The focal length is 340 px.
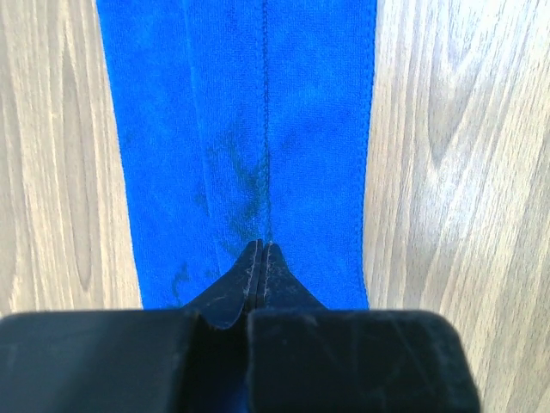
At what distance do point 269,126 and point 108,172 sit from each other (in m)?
0.11

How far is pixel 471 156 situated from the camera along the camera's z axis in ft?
0.53

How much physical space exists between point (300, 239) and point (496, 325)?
0.12m

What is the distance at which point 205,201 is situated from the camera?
192 mm

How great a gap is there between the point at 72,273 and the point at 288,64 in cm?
20.0

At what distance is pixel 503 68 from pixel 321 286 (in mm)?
138

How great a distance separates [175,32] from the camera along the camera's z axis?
17.4 centimetres

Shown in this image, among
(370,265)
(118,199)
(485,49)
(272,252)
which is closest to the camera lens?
(272,252)

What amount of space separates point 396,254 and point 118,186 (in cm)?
17.0

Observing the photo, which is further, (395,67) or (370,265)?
(370,265)

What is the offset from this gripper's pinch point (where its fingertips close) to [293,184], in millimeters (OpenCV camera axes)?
(14, -31, 31)

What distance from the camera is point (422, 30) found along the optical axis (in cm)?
15.3

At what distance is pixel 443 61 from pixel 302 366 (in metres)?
0.17

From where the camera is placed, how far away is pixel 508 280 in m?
0.17

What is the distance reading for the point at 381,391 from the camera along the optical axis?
29 millimetres

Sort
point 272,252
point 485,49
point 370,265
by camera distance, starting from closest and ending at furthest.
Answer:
point 272,252, point 485,49, point 370,265

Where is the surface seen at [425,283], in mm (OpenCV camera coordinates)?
(81, 40, 184)

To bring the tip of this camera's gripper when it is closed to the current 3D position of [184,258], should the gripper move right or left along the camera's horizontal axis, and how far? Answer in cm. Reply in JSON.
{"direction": "left", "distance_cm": 5.1}

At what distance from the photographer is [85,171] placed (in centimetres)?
21.0

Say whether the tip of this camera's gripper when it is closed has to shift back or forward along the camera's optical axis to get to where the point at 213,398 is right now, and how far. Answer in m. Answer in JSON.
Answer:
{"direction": "back", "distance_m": 0.097}

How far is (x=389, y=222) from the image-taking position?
17.9 centimetres

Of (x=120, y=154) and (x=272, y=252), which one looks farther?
(x=120, y=154)

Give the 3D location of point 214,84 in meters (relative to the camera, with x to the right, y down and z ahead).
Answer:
(-0.033, -0.066, 0.174)

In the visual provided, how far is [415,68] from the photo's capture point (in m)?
0.16

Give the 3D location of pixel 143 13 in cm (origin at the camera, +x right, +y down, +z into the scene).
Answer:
(-7.1, -10.5, 17.7)

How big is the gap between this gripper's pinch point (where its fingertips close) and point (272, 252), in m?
0.02
